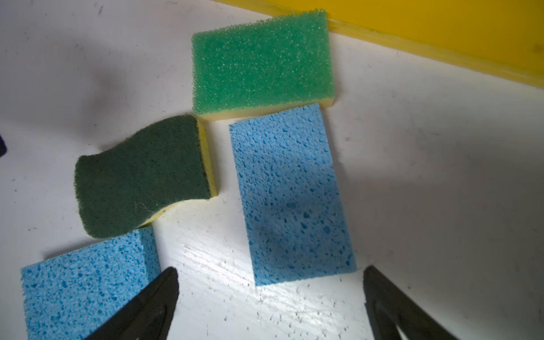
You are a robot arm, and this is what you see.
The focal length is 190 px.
<question>In this photo, is the blue sponge at <293, 211> on the right or the left side of the gripper?
(a) left
(b) right</question>
<answer>b</answer>
<question>If someone slid the green sponge at <263, 64> over to the blue sponge at <293, 211>, would it travel up or down in the frame?
(a) up
(b) down</question>
<answer>b</answer>
